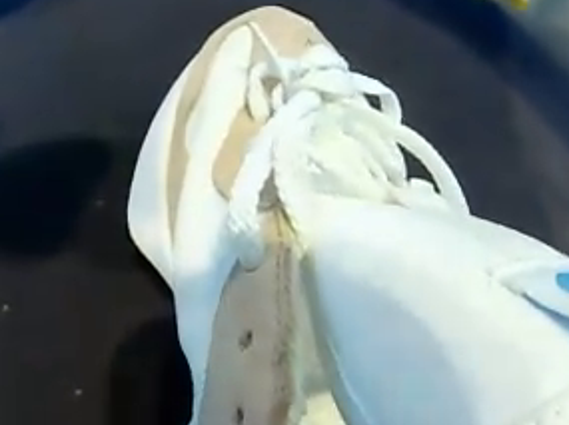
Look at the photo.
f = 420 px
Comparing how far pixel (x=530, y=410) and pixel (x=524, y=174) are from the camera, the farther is pixel (x=524, y=174).
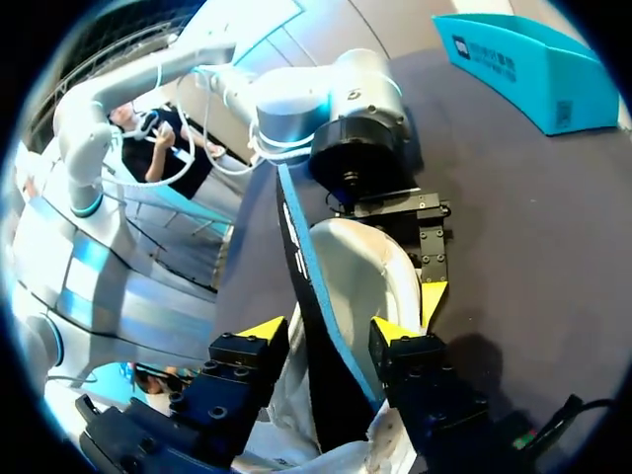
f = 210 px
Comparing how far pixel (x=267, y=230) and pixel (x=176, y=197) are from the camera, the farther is pixel (x=176, y=197).
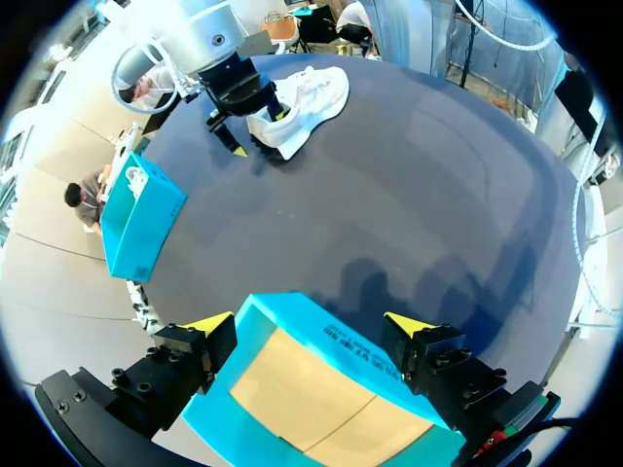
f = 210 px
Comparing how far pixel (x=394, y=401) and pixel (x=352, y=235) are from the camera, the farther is pixel (x=352, y=235).
